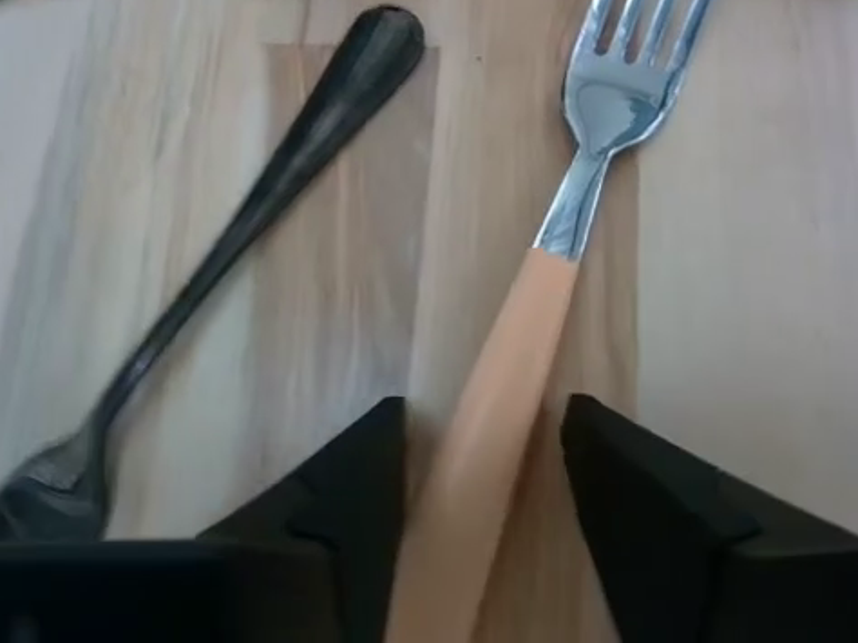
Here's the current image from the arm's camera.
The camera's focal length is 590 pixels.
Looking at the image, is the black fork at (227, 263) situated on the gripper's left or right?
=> Left
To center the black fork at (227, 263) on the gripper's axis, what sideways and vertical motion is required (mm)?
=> Left: 49 mm / up: 28 mm
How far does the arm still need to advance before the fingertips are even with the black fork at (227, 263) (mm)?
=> 10 mm
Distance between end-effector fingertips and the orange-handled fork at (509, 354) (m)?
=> 0.017 m
